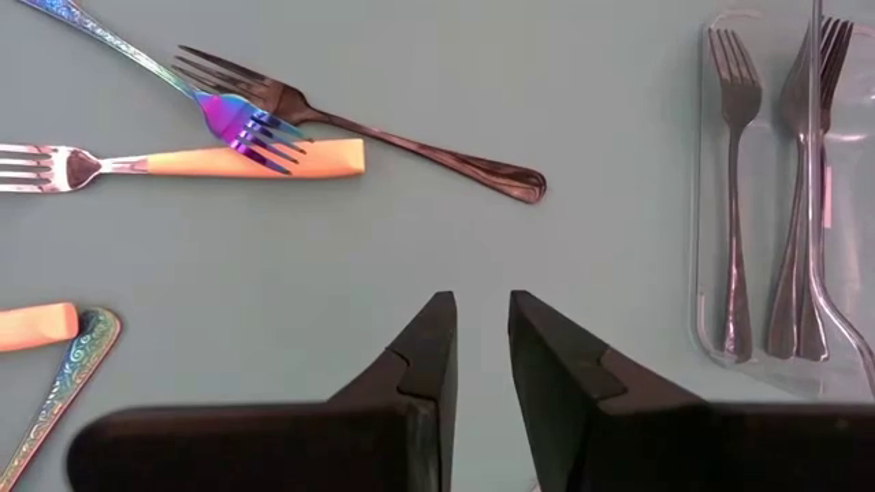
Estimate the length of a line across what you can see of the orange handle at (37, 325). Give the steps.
True size ≈ 1.8 cm
Edges: (35, 308), (40, 344)
Size in pixels = sqrt((40 - 35)^2 + (344 - 308)^2) = 36 px
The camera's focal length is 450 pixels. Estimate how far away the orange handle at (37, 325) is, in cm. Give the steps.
Distance from the camera = focal length * true size / size in pixels = 450 * 1.8 / 36 = 22.5 cm
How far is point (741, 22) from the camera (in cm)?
28.8
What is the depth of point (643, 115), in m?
0.27
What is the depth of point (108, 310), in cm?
22.5
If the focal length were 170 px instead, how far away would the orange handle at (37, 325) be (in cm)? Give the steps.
Distance from the camera = focal length * true size / size in pixels = 170 * 1.8 / 36 = 8.5 cm
